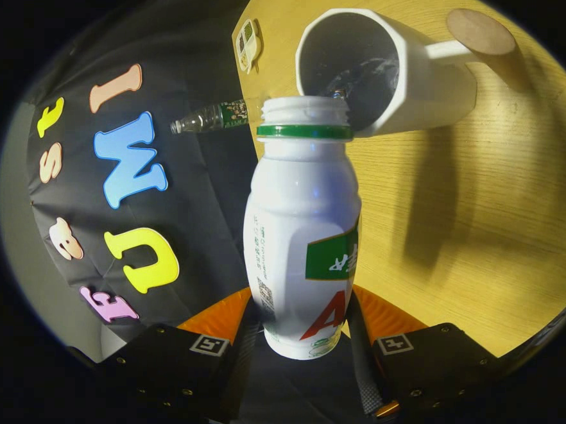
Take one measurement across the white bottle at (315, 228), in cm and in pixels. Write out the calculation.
Real span: about 4.9 cm
Edges: (243, 222), (358, 232)
Span in the image = sqrt((358 - 243)^2 + (232 - 222)^2) = 115 px
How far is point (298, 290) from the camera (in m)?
0.087
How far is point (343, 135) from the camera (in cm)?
7.4
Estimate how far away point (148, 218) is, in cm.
61.7
